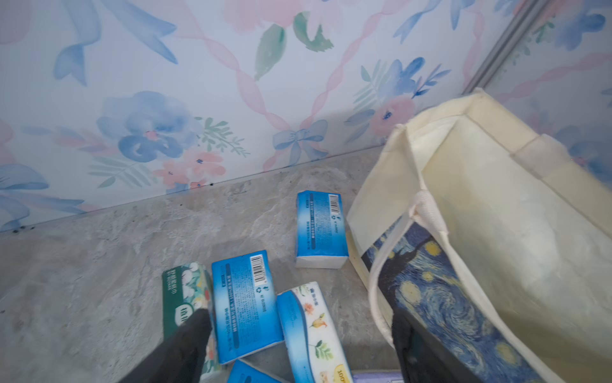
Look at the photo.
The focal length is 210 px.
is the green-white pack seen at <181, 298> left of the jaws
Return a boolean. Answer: true
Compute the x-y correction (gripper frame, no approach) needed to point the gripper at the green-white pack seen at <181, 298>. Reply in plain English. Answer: To line the gripper up with the green-white pack seen at <181, 298> in its own frame, it should move 16.4 cm to the left and 16.4 cm down.
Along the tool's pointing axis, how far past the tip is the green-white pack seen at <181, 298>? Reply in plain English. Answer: The gripper's remaining advance to be level with the green-white pack seen at <181, 298> is 14.0 cm.
